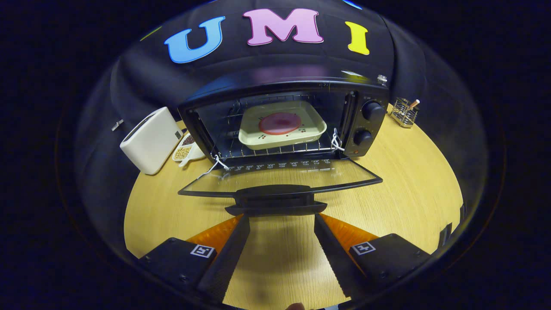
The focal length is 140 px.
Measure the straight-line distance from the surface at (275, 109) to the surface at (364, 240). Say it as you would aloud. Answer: twenty-nine centimetres
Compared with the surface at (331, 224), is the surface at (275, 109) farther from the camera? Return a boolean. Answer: true
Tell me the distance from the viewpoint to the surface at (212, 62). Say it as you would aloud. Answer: thirty-seven centimetres
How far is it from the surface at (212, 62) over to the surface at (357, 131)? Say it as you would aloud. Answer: fifty-seven centimetres
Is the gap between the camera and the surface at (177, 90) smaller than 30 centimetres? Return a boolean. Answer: false
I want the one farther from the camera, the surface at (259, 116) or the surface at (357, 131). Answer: the surface at (259, 116)
